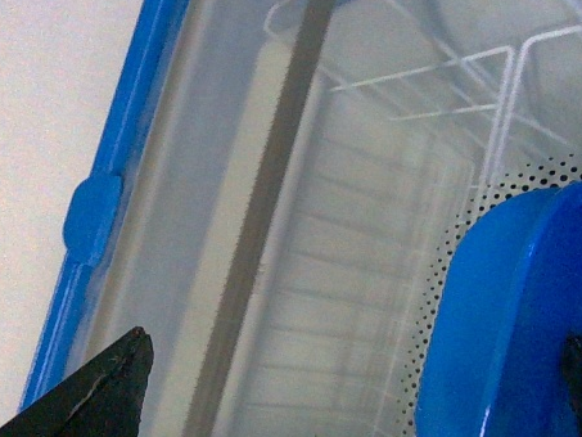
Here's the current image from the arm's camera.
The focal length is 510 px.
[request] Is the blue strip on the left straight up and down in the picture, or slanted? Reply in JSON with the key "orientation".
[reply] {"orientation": "slanted"}
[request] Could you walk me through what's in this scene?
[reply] The view is tilted and looks in close at pale, translucent plastic surfaces with ridges and divided sections, next to a bright blue strip with a rounded tab. A large, smooth blue object sits at the lower right, near a whitish surface with rows of small dark dots. Dark gripper parts show at the bottom left and right edges.
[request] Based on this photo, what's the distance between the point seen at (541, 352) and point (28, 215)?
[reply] About 44.9 centimeters
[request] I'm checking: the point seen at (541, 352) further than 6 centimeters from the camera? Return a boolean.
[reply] True
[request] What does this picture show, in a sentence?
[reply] It shows a tilted close-up of pale, translucent plastic surfaces with bright blue parts, and dark gripper tips at the edges.
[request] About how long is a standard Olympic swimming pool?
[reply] An Olympic swimming pool is 50 metres long.
